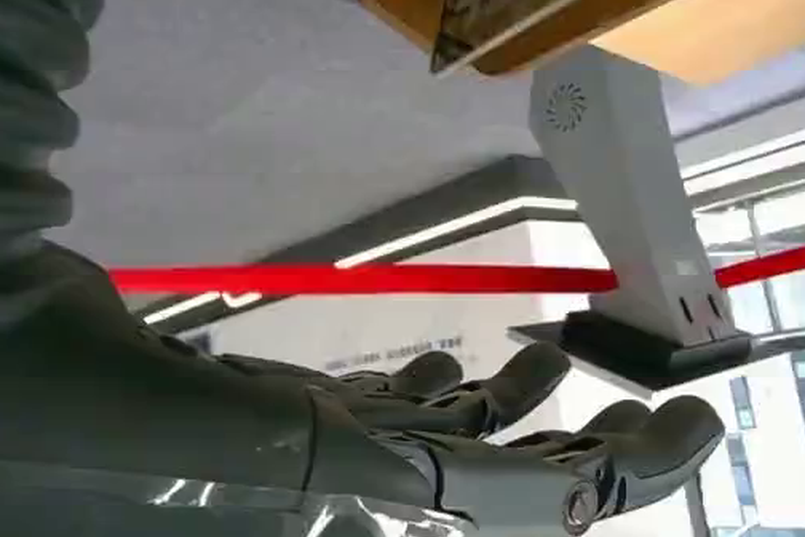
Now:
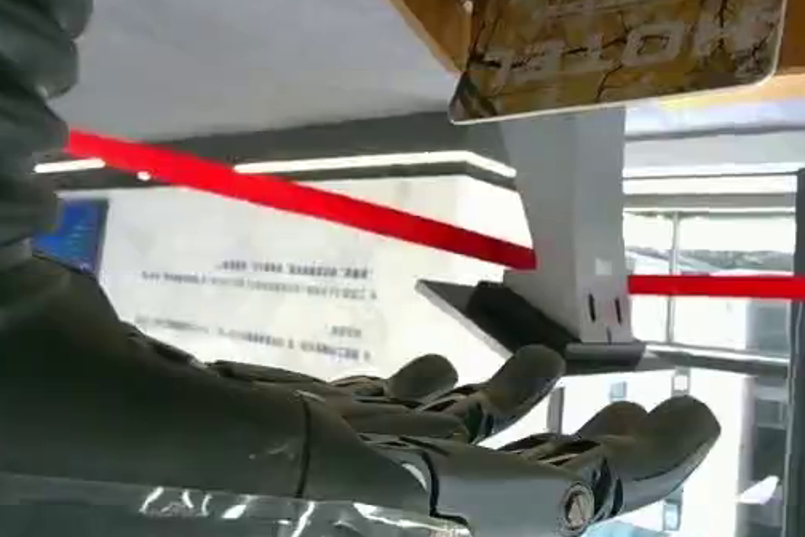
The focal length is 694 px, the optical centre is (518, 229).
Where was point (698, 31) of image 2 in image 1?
out of view
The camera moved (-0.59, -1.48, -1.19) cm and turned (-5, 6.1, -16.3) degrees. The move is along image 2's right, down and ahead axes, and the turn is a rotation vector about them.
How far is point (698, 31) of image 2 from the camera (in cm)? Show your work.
Match in image 1: out of view, so can't triangulate
Depth ≈ 8.9 cm
